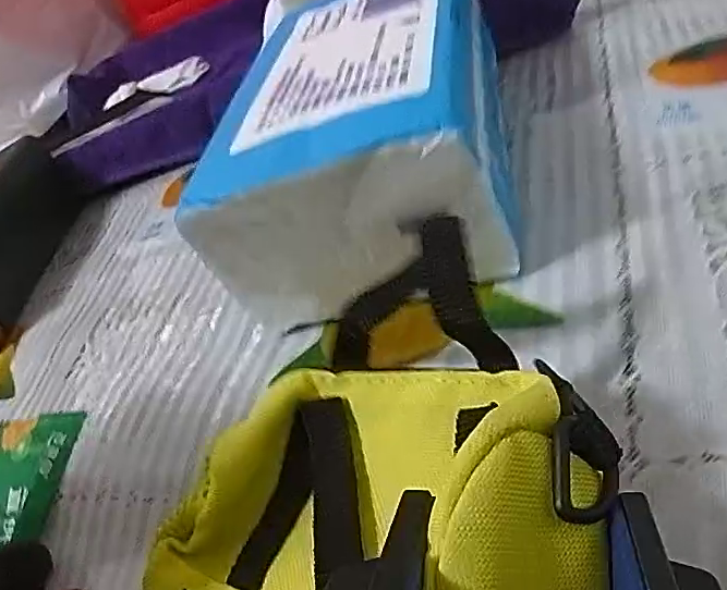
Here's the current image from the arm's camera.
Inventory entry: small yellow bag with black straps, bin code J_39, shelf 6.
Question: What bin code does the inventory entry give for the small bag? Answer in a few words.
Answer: Bin code J_39

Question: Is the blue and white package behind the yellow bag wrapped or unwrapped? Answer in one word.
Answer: Wrapped

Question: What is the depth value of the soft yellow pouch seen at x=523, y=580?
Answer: 10.0 cm

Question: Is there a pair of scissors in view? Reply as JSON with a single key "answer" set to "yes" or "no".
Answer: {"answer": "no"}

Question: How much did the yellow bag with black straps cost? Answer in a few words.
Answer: Can't tell from the photo.

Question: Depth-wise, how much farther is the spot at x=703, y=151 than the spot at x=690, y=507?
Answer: 7.7 cm

